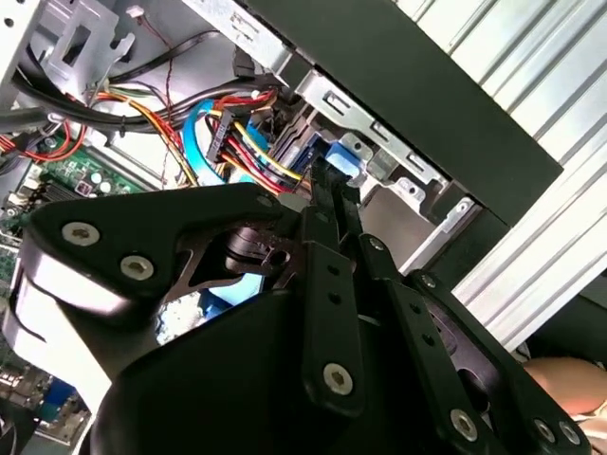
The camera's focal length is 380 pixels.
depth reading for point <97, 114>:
25 cm
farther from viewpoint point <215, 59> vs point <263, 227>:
point <215, 59>
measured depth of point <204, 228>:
9 cm
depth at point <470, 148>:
17 cm
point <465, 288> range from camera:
40 cm
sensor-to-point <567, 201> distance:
37 cm
